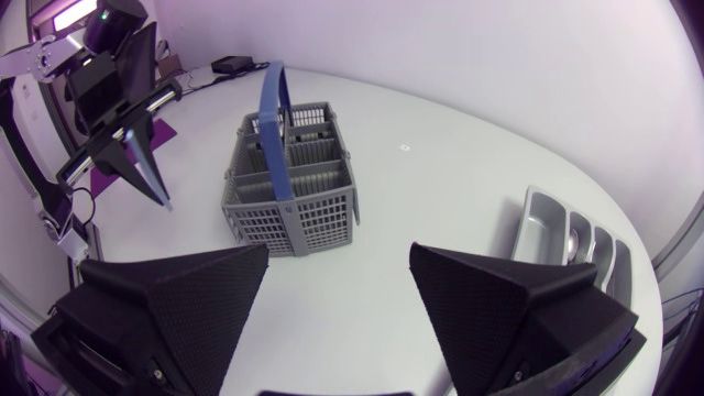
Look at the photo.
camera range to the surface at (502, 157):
47.6 cm
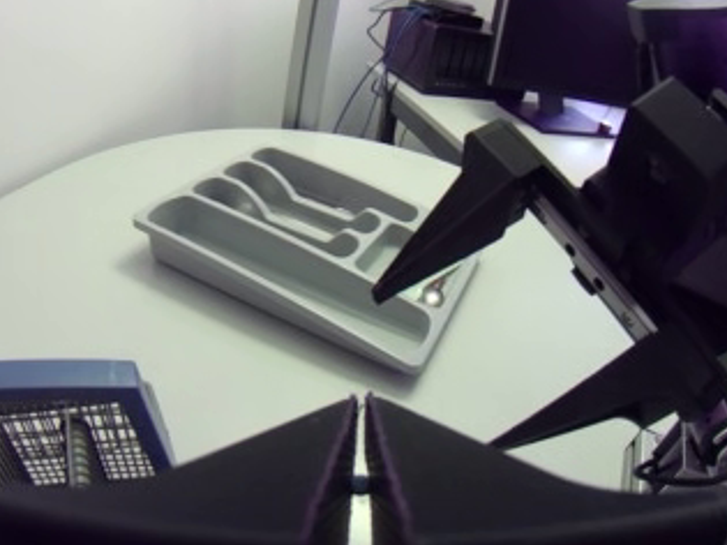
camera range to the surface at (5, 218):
60.6 cm
